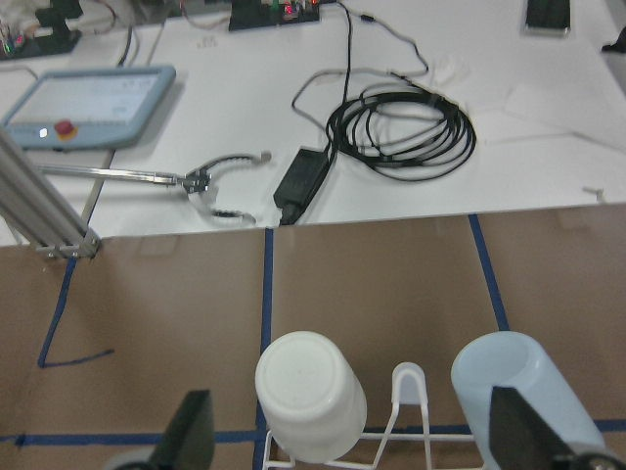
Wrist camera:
Point (239, 443) from point (188, 83), distance in inches? Just the number.
=> 23.7
I want the one farther from the camera, point (547, 234) or point (232, 154).
=> point (232, 154)
Tell me how far into the scene point (249, 429) sits, measured from the camera. Use inches. Just the number.
=> 16.4
Tell me the distance between the camera and point (62, 279). Use inches. Just the number.
=> 20.3
How far back from the lens is point (239, 443) in inches? Just the number.
=> 16.2
